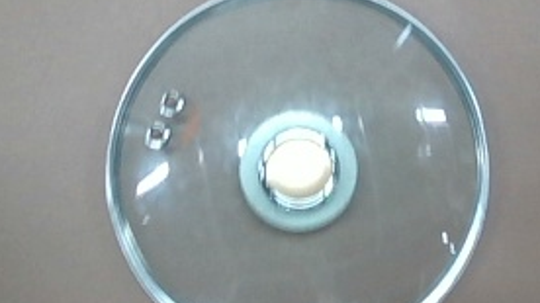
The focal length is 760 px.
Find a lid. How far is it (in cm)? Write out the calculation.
Position in the image: (298, 161)
Edges: (108, 173), (488, 173)
Apparent size = 488 - 108 = 380 px
Real size: about 24.1 cm
Distance from the camera = focal length * real size / apparent size = 760 * 24.1 / 380 = 48.2 cm
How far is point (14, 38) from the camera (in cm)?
47.7
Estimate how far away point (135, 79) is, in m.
0.477
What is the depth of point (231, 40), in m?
0.483
